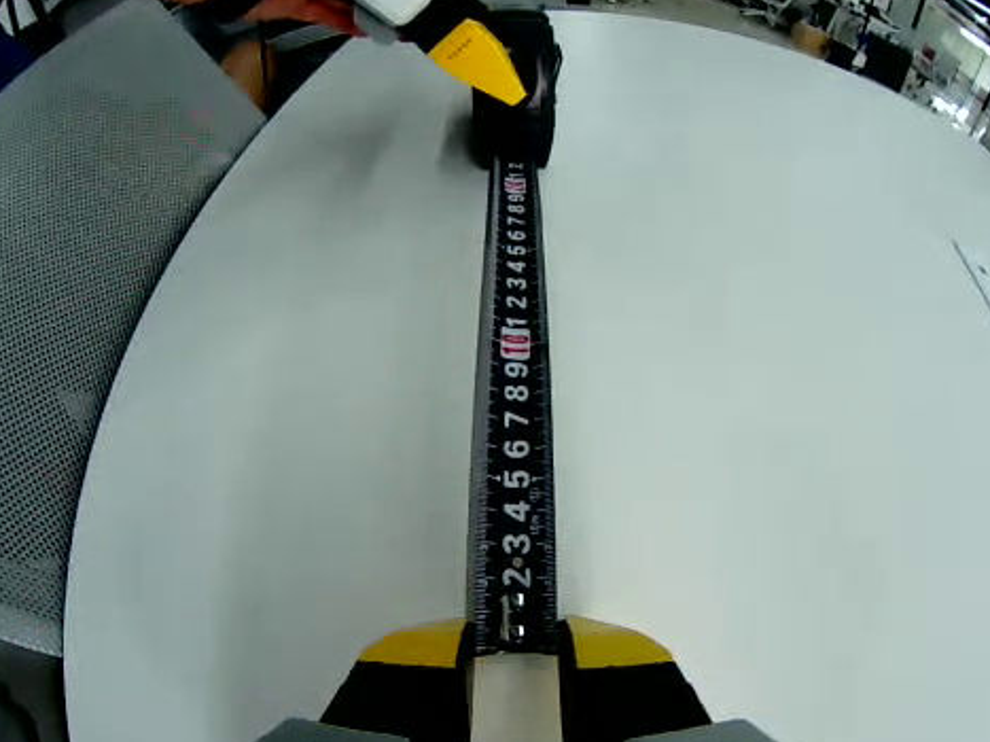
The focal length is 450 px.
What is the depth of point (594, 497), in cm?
14.2
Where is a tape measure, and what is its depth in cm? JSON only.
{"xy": [511, 590], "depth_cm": 11.3}
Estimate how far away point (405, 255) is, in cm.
19.7
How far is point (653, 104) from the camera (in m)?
0.263
